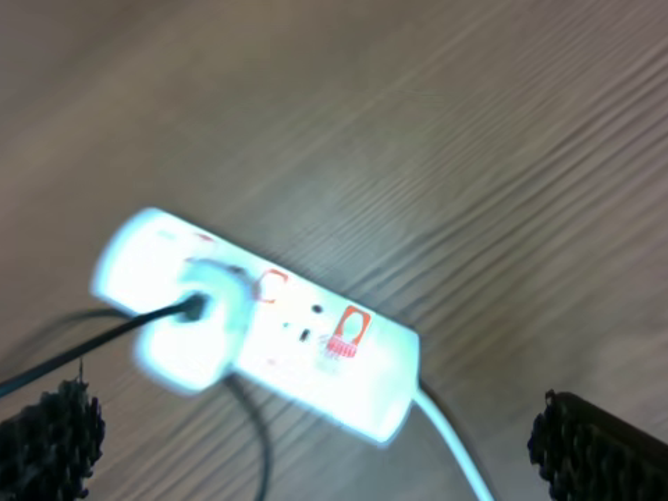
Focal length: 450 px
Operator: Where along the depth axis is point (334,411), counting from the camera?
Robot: 10.4 inches
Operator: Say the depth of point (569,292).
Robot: 10.9 inches
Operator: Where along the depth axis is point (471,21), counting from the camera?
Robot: 11.9 inches
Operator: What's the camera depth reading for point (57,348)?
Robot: 12.6 inches
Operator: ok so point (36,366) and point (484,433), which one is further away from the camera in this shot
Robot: point (36,366)
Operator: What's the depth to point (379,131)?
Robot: 11.9 inches
